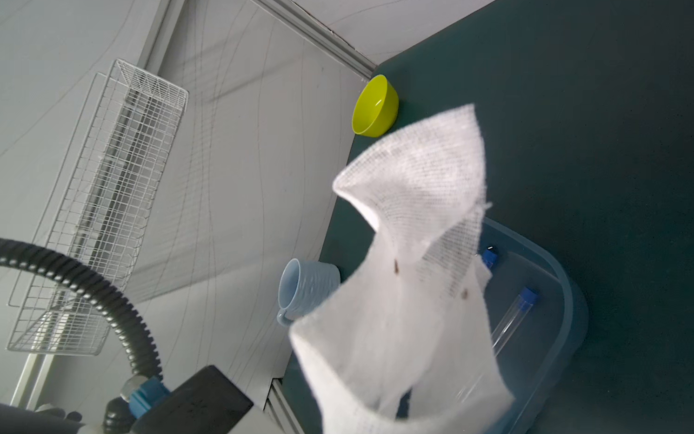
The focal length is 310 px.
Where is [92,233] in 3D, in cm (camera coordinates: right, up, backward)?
(-40.7, -2.6, -55.5)

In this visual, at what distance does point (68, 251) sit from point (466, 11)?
741 millimetres

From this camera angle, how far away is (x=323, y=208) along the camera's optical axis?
750mm

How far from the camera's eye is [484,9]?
1.615 ft

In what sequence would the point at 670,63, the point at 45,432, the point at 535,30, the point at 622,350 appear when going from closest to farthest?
the point at 45,432, the point at 622,350, the point at 670,63, the point at 535,30

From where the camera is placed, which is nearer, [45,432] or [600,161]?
[45,432]

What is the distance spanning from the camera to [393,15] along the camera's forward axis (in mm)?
598

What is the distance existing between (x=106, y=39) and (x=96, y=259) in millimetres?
330

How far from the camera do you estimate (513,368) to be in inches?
11.15

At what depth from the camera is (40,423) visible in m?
0.145

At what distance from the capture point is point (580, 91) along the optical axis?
31.4 centimetres

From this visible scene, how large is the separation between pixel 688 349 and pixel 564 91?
0.258 metres

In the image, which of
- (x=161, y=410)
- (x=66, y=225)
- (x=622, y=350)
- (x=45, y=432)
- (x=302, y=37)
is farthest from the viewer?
(x=302, y=37)

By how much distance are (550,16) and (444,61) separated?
0.183 meters

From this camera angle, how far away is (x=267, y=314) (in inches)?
28.13

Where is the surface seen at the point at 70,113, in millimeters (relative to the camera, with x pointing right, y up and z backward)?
(-426, 148, -543)

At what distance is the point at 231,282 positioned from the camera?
0.677 meters

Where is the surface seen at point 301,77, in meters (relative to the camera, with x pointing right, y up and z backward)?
(-0.094, 0.283, -0.709)

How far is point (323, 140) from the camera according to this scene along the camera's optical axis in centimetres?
74.0

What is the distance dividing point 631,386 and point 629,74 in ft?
0.866

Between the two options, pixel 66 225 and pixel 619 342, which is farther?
pixel 66 225

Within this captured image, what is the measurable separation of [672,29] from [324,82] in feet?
1.963

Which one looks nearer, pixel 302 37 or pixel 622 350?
pixel 622 350
